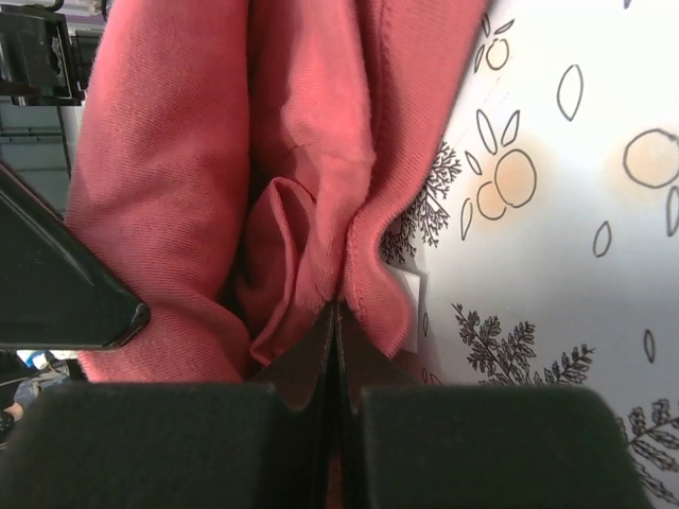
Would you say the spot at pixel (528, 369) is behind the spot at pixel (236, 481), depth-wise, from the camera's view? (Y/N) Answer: Y
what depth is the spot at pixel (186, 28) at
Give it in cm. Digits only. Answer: 10.1
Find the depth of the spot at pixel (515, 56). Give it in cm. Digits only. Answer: 7.8
